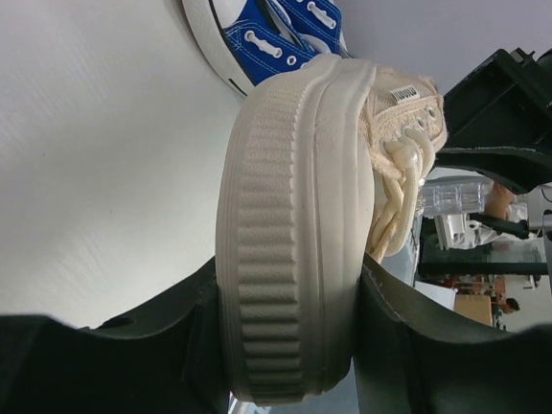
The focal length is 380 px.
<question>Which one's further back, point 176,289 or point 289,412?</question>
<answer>point 289,412</answer>
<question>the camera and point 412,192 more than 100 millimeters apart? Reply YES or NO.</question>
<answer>YES.</answer>
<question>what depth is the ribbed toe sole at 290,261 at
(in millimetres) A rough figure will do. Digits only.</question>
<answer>98</answer>
